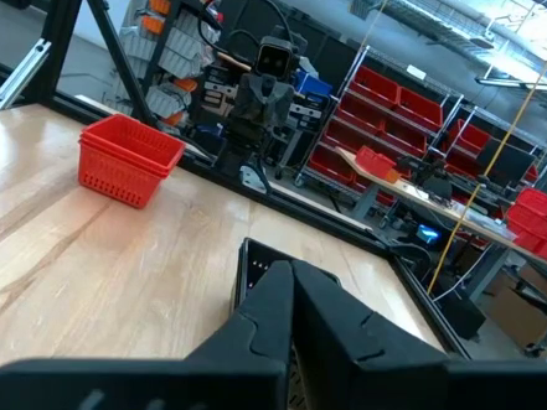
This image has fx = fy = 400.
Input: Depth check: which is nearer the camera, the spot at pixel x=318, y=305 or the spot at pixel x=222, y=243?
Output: the spot at pixel x=318, y=305
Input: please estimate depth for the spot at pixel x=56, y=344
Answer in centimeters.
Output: 27cm
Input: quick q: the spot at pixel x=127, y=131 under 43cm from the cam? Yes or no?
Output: no
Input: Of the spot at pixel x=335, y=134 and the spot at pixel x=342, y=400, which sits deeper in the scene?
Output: the spot at pixel x=335, y=134
